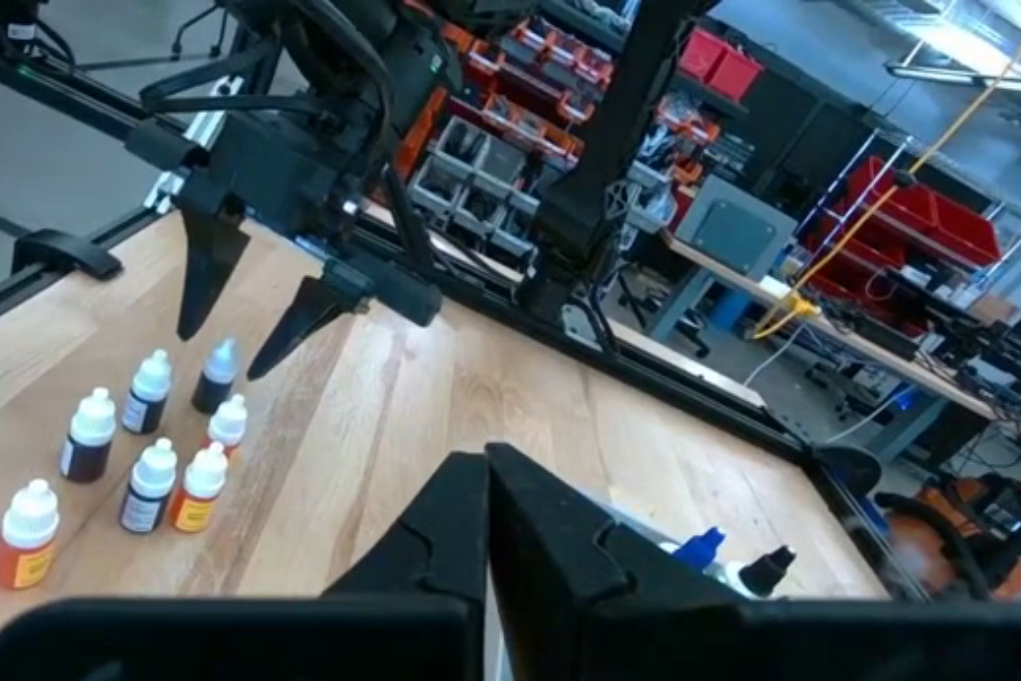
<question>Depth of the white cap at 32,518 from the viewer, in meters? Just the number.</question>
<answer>0.228</answer>
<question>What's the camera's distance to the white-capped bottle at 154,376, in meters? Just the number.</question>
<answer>0.318</answer>
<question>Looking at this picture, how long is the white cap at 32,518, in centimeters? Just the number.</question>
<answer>2.5</answer>
